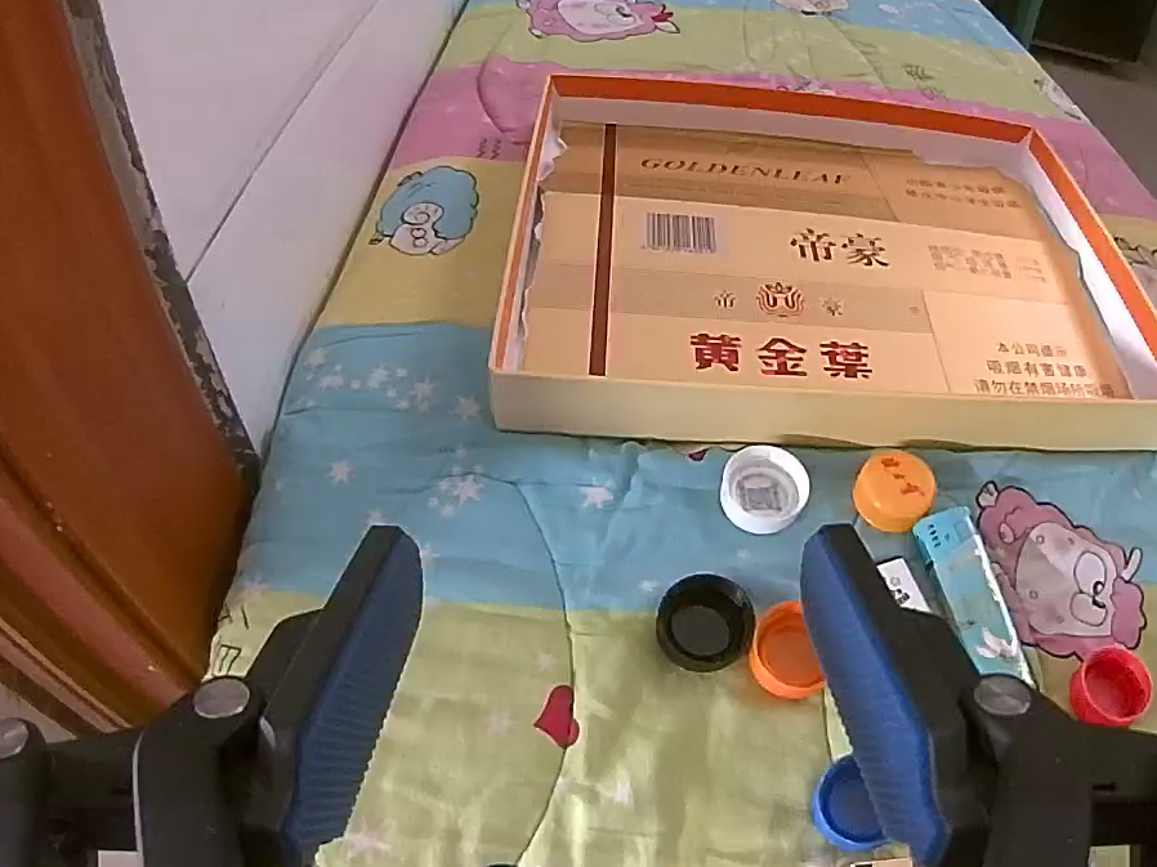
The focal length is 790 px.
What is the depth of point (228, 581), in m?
0.255
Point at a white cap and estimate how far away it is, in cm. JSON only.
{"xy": [763, 488], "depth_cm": 27.4}
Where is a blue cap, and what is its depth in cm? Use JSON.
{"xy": [840, 804], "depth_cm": 19.0}
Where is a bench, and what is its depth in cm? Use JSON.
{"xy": [419, 776], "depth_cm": 19.5}
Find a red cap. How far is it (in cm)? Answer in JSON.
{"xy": [1111, 688], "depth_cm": 21.4}
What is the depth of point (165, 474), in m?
0.218
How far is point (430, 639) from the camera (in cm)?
22.7
